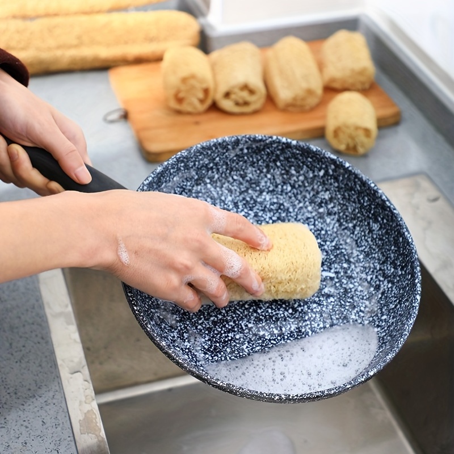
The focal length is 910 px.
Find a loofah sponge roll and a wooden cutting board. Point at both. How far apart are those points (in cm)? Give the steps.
Loofah sponge roll: pixel (280, 263), depth ~ 81.5 cm
Wooden cutting board: pixel (215, 121), depth ~ 107.3 cm
Offset across the image ~ 16.8 cm
Depth offset = 107.3 - 81.5 = 25.8 cm
Distance = sqrt(offset across the image**2 + depth offset**2) = sqrt(16.8**2 + 25.8**2) = 30.8 cm
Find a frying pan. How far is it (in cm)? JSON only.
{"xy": [342, 240], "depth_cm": 89.2}
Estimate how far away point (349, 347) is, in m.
0.82
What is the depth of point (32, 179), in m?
0.82
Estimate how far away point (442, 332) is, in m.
0.91
